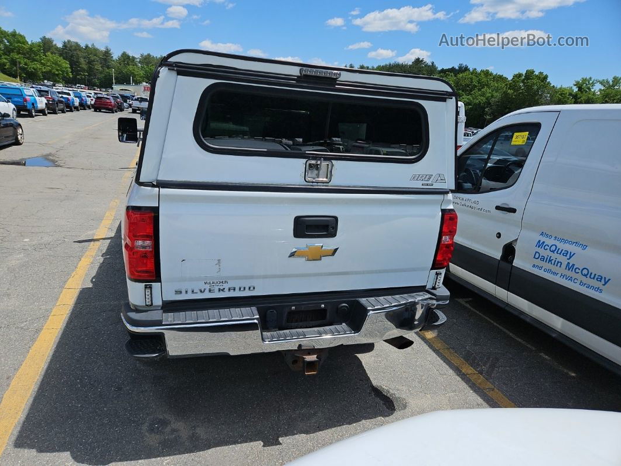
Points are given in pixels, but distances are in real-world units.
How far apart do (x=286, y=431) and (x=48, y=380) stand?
177 centimetres

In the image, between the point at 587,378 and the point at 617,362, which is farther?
the point at 587,378

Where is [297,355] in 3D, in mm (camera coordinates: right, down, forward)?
(-85, 789, 2693)

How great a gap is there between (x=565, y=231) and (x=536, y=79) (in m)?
57.4

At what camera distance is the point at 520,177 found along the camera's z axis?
152 inches

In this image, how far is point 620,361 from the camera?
118 inches

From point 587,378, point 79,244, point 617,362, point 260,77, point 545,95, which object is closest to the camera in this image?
point 260,77

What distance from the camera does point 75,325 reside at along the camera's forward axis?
3.78 m

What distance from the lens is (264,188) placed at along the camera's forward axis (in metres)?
2.49

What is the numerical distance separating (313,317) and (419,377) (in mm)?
1198

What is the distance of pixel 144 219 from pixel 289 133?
3.81 ft

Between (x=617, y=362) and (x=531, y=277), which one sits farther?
(x=531, y=277)

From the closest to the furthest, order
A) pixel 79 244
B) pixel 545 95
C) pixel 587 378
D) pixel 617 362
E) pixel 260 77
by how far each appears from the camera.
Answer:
pixel 260 77 < pixel 617 362 < pixel 587 378 < pixel 79 244 < pixel 545 95

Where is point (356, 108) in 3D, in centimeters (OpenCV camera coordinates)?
(32, -86, 287)

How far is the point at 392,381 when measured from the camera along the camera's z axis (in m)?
3.32

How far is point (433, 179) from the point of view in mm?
2951

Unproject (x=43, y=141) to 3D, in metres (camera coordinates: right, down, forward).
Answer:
(-10.40, -3.56, 16.25)

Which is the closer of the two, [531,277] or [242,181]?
[242,181]

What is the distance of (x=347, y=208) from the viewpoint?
8.86 ft

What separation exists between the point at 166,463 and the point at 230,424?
47 cm

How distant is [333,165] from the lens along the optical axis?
2.68m

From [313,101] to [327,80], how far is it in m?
0.17

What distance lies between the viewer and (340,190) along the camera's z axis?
8.72 ft
